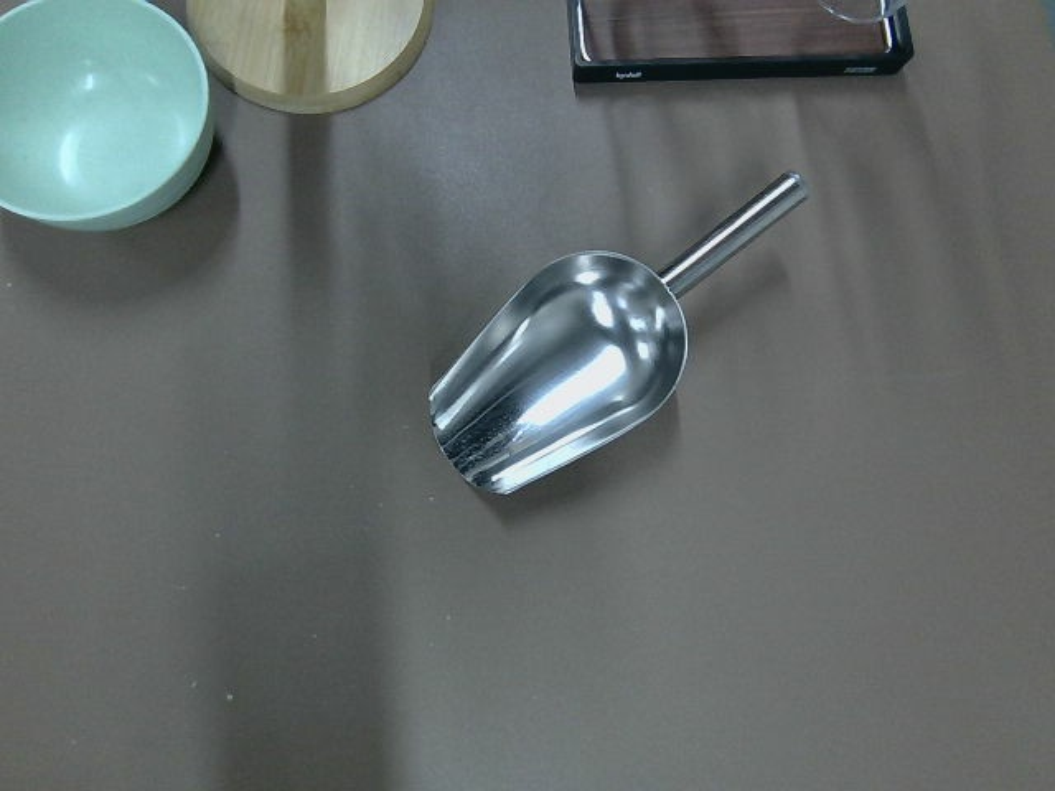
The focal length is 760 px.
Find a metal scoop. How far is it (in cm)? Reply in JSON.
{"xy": [561, 371], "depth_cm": 41.7}
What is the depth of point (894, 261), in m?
0.462
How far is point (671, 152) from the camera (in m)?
0.470
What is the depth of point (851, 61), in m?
0.478
